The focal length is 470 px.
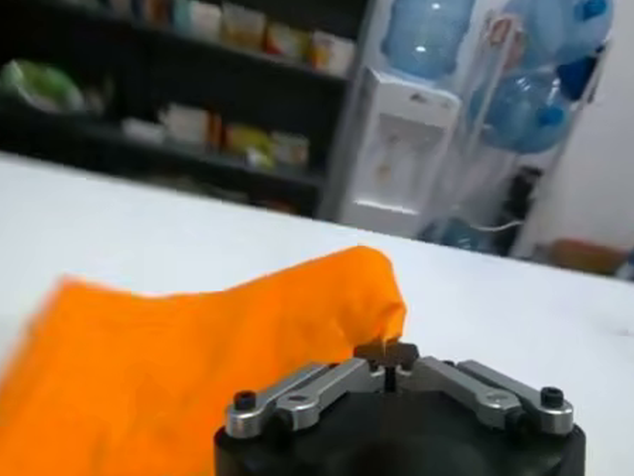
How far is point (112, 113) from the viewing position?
1.782 meters

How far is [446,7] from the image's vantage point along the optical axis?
1.413 meters

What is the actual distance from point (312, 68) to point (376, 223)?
22.74 inches

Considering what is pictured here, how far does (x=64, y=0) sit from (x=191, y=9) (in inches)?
14.62

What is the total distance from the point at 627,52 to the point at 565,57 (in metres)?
0.611

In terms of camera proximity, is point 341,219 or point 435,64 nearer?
point 435,64

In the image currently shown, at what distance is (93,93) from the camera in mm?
1727

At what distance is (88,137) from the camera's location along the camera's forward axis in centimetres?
160.1

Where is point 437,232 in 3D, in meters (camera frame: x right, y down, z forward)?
(0.506, -0.024, 1.913)

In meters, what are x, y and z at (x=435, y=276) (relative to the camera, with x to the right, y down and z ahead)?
(0.150, 0.048, 0.575)

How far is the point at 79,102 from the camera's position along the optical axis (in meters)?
1.566

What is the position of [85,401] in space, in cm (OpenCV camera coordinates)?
(-14.4, 10.2, 30.3)

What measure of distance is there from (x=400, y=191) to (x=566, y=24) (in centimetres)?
73.6

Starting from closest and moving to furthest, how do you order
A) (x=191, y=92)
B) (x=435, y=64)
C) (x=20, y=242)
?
(x=20, y=242) → (x=435, y=64) → (x=191, y=92)

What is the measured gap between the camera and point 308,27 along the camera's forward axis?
5.703ft

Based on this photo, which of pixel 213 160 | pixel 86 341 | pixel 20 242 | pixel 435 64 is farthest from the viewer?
pixel 213 160

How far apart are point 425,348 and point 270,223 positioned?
0.254 m

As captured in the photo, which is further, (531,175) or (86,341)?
(531,175)

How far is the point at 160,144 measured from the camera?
1646 millimetres

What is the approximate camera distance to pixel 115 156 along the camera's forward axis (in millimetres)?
1873

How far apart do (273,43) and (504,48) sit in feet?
2.602

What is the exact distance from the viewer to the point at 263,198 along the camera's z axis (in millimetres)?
1975

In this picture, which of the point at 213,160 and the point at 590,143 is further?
the point at 590,143
